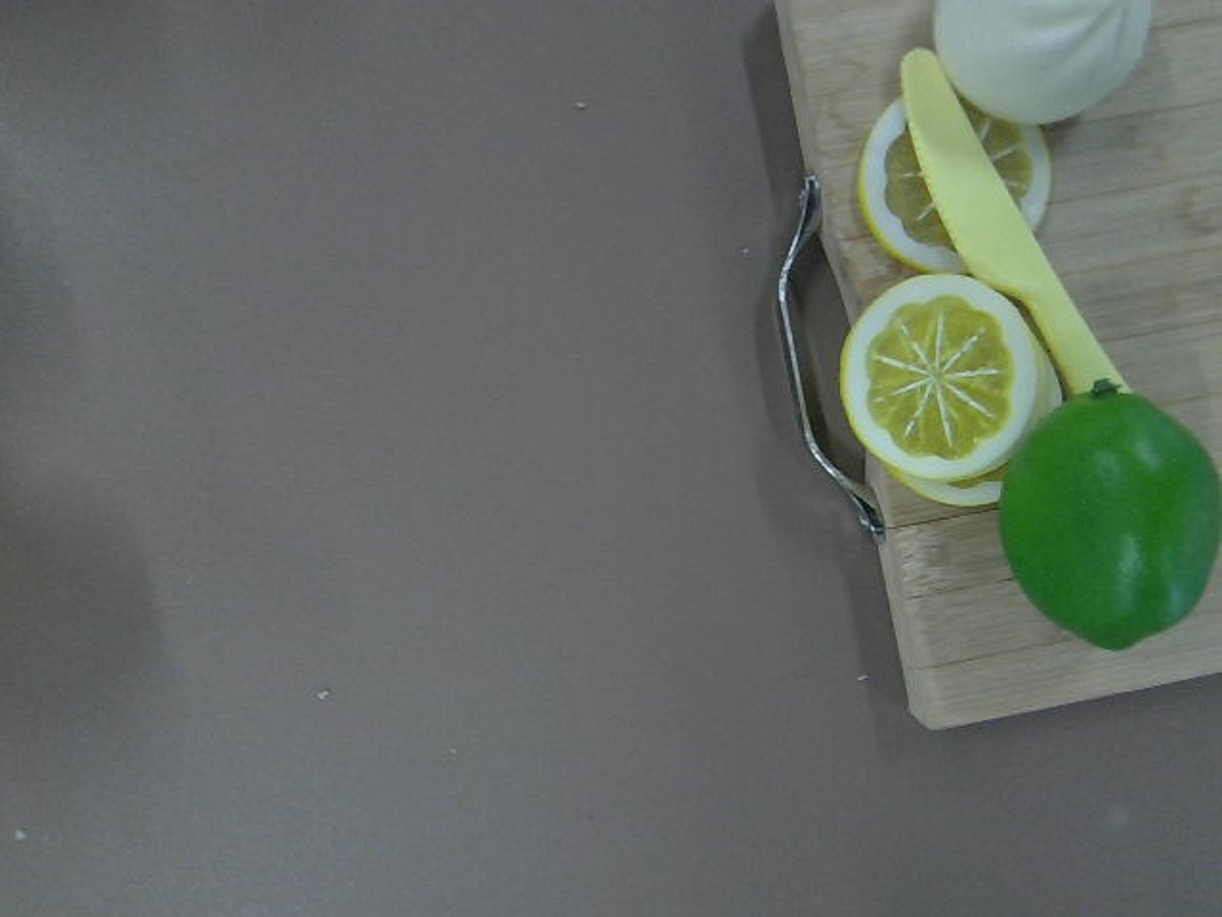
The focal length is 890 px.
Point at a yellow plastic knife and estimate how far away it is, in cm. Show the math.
Position in the image: (990, 234)
Endpoints: (958, 253), (1021, 216)
Size in pixels = sqrt((1021 - 958)^2 + (253 - 216)^2) = 73 px
Actual size ≈ 2.1 cm
Distance = focal length * actual size / size in pixels = 890 * 2.1 / 73 = 25.6 cm
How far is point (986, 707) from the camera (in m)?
0.272
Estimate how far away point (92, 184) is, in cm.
27.6
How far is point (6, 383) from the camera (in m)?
0.276
